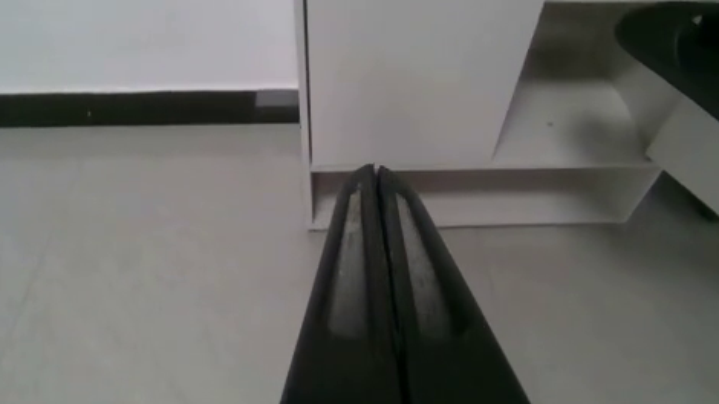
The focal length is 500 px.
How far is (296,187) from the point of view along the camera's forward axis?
870mm

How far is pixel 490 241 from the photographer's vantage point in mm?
832

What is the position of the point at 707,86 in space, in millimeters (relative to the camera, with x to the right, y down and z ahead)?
(281, -94, 413)

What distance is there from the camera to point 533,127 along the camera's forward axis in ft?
2.579

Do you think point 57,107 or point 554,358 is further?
point 57,107

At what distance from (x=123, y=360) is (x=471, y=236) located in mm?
562

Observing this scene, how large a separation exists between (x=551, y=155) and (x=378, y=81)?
0.313 m

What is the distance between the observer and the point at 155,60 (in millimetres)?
852

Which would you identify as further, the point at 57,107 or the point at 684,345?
the point at 57,107

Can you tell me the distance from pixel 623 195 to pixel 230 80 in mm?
707

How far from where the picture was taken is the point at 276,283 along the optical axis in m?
0.751

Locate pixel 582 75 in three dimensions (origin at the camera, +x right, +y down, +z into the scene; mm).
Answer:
(378, -216, 866)

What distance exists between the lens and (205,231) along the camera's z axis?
31.48 inches

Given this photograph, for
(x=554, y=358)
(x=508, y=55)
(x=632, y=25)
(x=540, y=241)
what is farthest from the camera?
(x=540, y=241)

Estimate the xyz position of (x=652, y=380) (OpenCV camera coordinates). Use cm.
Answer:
(40.3, 24.6, 69.8)

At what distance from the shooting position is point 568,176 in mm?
884

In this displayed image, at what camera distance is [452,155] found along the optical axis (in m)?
0.707

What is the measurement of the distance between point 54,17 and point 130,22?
0.399 feet

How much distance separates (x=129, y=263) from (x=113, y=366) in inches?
6.45

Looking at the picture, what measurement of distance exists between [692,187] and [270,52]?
0.683m

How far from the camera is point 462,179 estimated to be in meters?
0.859

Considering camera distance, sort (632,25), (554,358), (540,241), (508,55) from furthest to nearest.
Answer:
(540,241)
(554,358)
(508,55)
(632,25)

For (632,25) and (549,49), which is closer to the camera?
(632,25)
